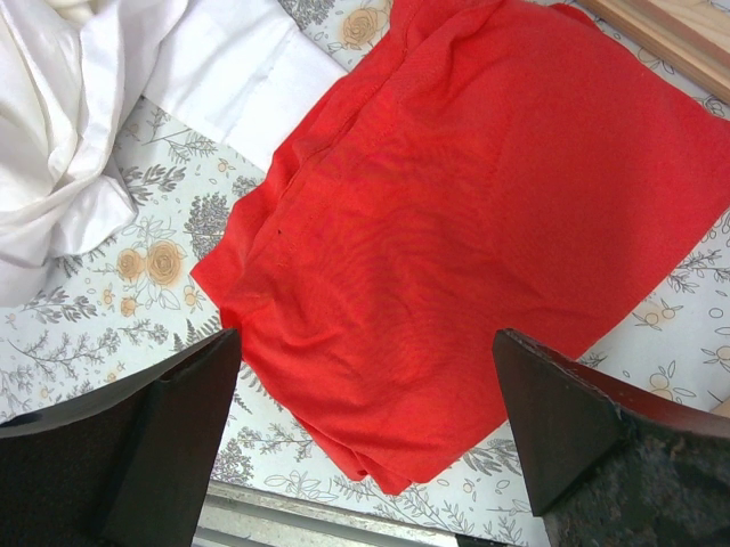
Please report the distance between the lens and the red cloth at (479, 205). 27.6 centimetres.
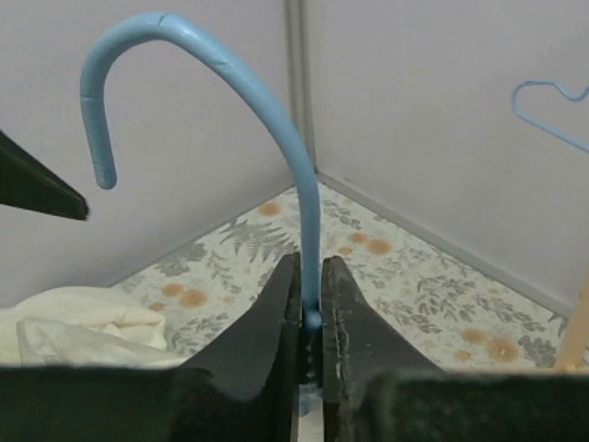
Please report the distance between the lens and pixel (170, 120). 91.0 centimetres.
